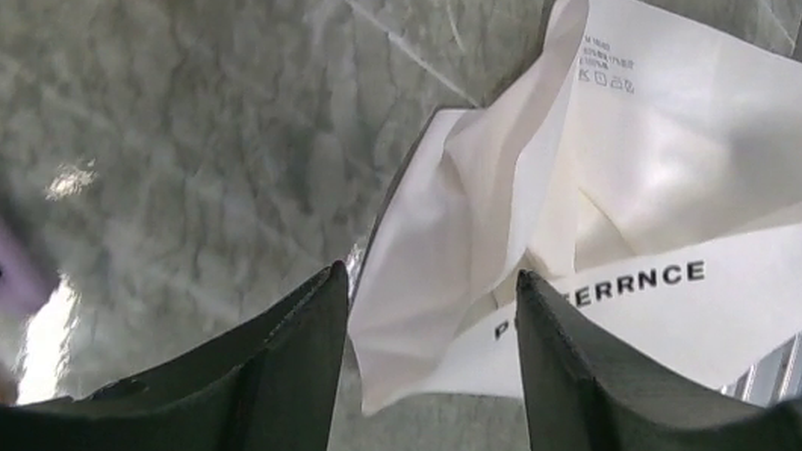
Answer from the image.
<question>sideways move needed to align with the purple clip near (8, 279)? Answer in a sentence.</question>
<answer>The left-right offset of the purple clip near (8, 279) with respect to the end effector is 11.0 cm left.</answer>
